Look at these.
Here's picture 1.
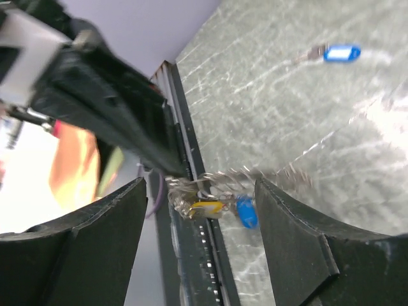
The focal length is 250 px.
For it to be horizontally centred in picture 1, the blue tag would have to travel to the left.
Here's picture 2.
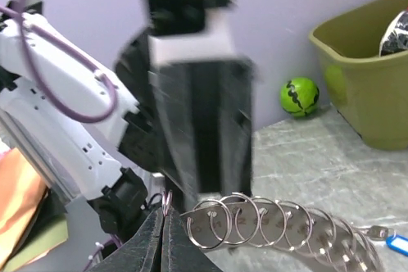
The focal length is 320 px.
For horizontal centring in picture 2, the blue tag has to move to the left.
